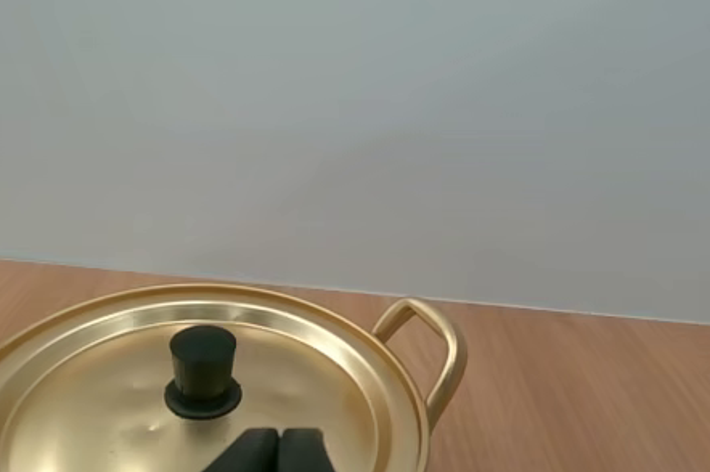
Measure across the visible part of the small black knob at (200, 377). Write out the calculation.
True size ≈ 3.2 cm
Endpoints: (194, 326), (206, 420)
Apparent size = √((206 - 194)² + (420 - 326)²) = 95 px
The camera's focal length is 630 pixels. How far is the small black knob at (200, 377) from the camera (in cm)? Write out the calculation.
Distance from the camera = focal length · true size / apparent size = 630 · 3.2 / 95 = 21.2 cm
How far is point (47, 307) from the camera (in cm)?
38.7
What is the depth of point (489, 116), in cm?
38.4
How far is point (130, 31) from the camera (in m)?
0.350
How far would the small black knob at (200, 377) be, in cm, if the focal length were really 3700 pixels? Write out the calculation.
Distance from the camera = focal length · true size / apparent size = 3700 · 3.2 / 95 = 124.6 cm
